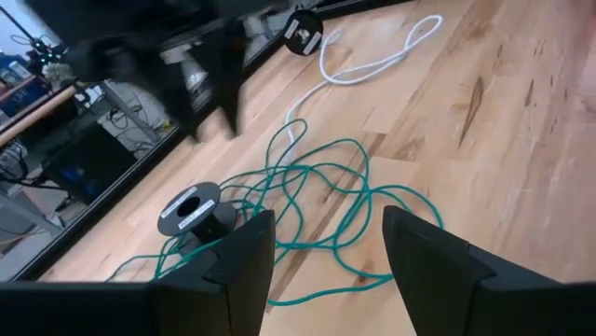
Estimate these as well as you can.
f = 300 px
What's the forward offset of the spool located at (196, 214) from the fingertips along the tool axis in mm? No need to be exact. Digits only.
148
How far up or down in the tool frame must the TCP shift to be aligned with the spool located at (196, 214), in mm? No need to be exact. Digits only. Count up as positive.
-75
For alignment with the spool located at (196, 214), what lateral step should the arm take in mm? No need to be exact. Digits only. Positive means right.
-106
